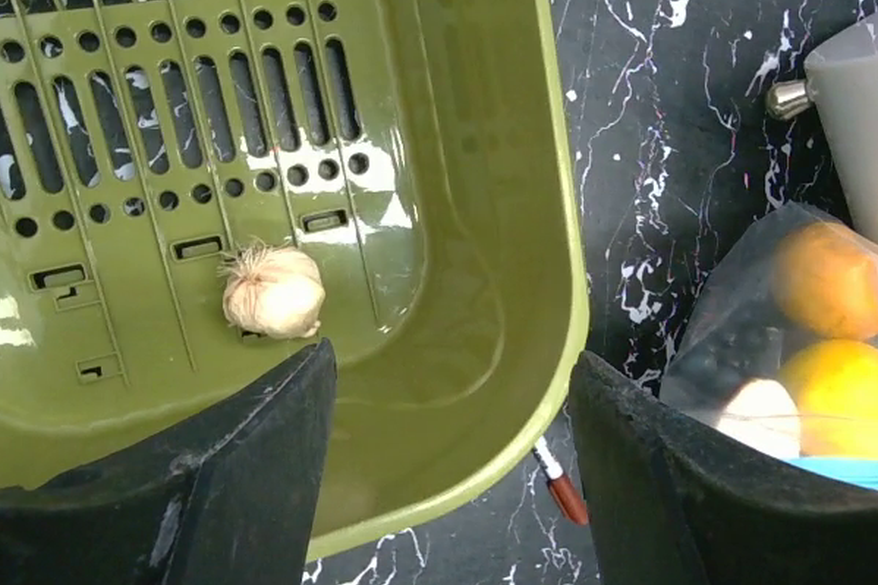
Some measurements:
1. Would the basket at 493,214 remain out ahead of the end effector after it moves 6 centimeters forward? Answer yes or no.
Yes
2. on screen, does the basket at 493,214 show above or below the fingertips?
In the camera image, the basket at 493,214 is above the fingertips.
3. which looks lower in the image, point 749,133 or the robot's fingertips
In the image, the robot's fingertips appear lower than point 749,133.
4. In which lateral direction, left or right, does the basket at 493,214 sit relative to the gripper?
Right, no doubt.
